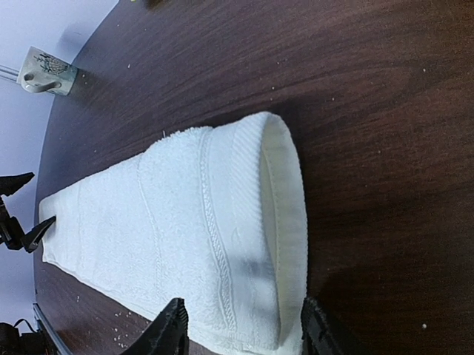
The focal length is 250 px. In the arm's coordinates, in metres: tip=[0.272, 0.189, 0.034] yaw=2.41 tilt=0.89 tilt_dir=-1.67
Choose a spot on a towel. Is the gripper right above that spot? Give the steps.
Towel: pixel (196, 220)
Going straight down, the gripper lands at: (253, 307)
Offset right in the picture ~ -0.029 m
Offset up in the picture ~ 0.040 m
Picture right, in the arm's axes = (cos(yaw), sin(yaw)) = (cos(2.41), sin(2.41)) = (-0.744, 0.668)
Picture up, in the arm's axes = (-sin(yaw), cos(yaw)) = (-0.668, -0.744)
Move = offset right * picture right + offset up * picture up = -0.029 * (-0.744, 0.668) + 0.040 * (-0.668, -0.744) = (-0.005, -0.049) m
New position = tip + move = (0.272, 0.189) + (-0.005, -0.049) = (0.267, 0.140) m
Length of the move = sqrt((-0.005)**2 + (-0.049)**2) = 0.049 m
Lined up (within 0.02 m)? 0.049 >= 0.02, so no
